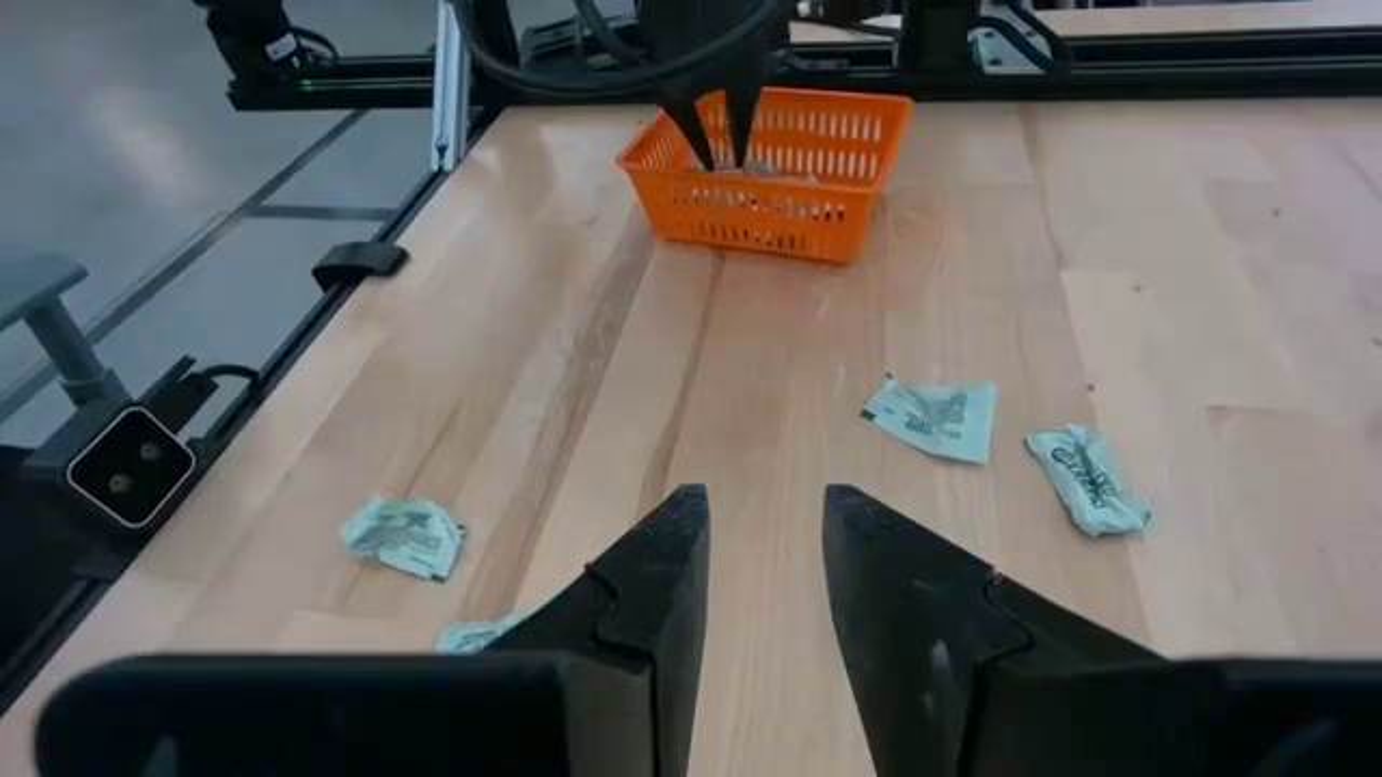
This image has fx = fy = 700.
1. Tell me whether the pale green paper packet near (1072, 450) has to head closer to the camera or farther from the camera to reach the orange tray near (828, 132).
Farther
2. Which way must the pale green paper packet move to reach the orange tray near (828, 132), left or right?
Left
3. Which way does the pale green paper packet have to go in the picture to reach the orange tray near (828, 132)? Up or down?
Up
